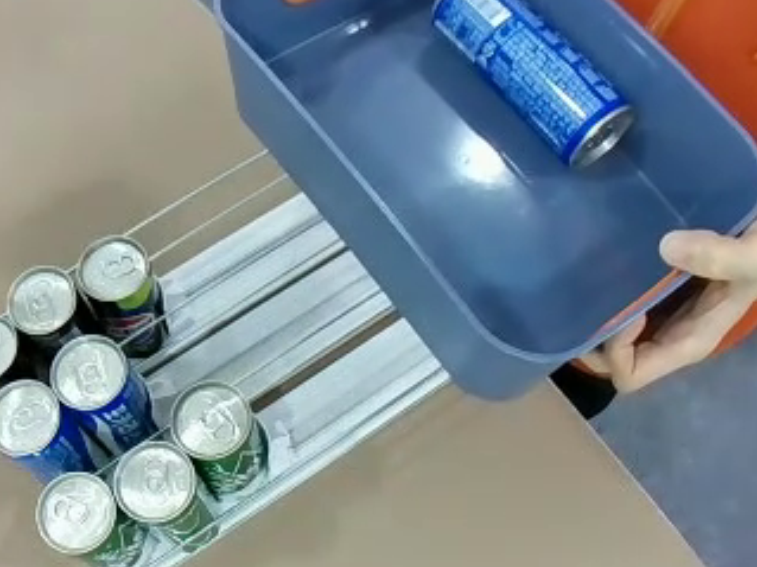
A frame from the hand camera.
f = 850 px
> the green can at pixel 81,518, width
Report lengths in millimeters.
It's about 48 millimeters across.
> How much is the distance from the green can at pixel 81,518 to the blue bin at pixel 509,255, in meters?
0.306 meters or so.
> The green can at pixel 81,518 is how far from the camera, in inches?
20.1 inches or so.
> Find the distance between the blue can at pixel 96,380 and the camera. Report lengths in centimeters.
Maybe 54.2 centimeters.
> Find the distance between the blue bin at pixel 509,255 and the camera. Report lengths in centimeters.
Depth: 49.4 centimeters.
